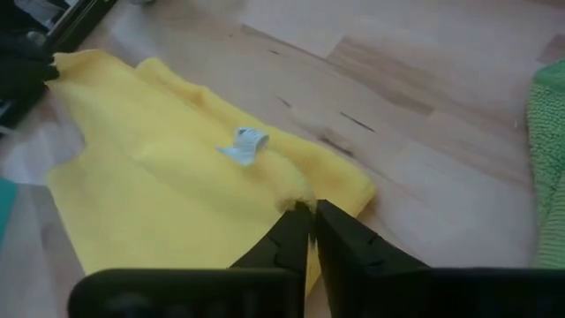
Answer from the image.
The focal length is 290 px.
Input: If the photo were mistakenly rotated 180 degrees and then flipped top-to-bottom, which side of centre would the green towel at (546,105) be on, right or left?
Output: Left.
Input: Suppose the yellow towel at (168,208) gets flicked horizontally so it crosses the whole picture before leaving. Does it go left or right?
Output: Right.
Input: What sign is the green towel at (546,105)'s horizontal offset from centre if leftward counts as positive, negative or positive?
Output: Negative.
